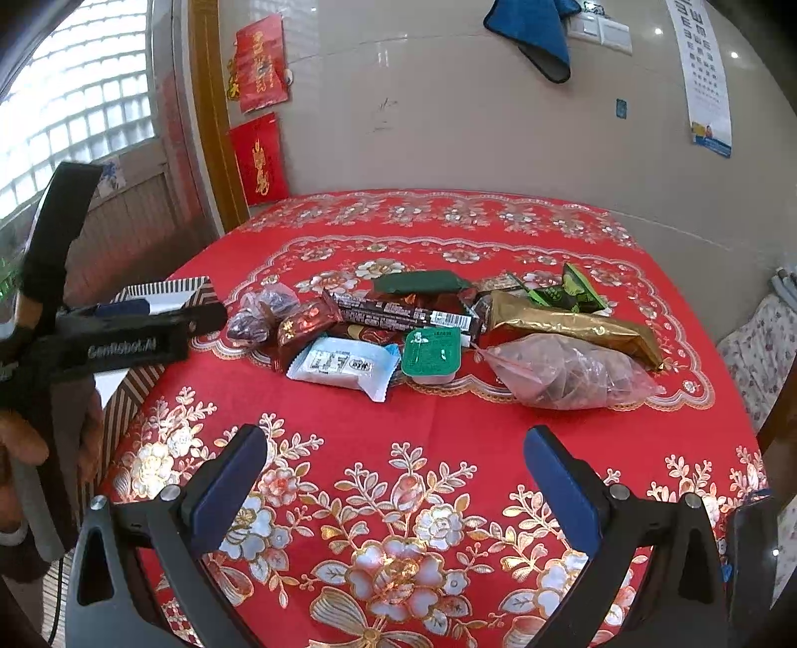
Query: Would pushing the gold pouch to the left, as seen from the camera, move it toward the green-lidded cup?
Result: yes
Query: Using column numbers that increase to the right, is the column of the gold pouch the smaller number compared with the green-lidded cup?
Result: no
